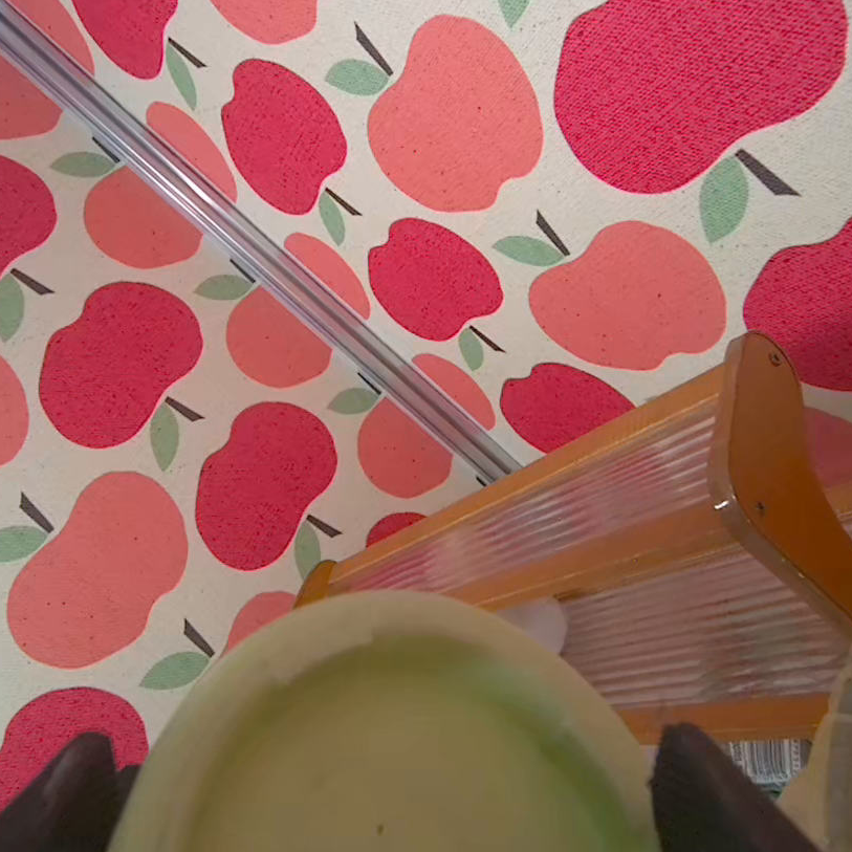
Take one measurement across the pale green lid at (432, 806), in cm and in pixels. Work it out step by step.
True span: about 6.6 cm
Edge pixels: (127, 806), (649, 806)
Apparent span = 649 - 127 = 522 px
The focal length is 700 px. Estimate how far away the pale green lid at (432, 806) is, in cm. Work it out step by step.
Distance = focal length * true span / apparent span = 700 * 6.6 / 522 = 8.9 cm
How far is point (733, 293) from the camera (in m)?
0.530
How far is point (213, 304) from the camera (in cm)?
83.7
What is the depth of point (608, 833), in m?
0.093
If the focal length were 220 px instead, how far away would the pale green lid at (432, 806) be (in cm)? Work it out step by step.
Distance = focal length * true span / apparent span = 220 * 6.6 / 522 = 2.8 cm
